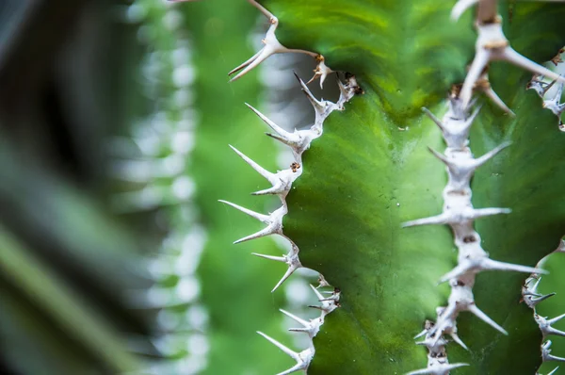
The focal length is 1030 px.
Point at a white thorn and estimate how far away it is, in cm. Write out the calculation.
Pixel: (457, 217)
Endpoints: (402, 224), (509, 209)
Apparent size = √((509 - 402)² + (224 - 209)²) = 108 px
Physical size ≈ 1.8 cm
Depth = focal length · physical size / apparent size = 1030 · 1.8 / 108 = 17.2 cm
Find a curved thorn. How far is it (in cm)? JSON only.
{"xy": [474, 74], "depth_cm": 15.3}
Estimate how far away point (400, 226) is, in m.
0.180
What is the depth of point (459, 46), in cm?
17.3
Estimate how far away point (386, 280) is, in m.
0.184
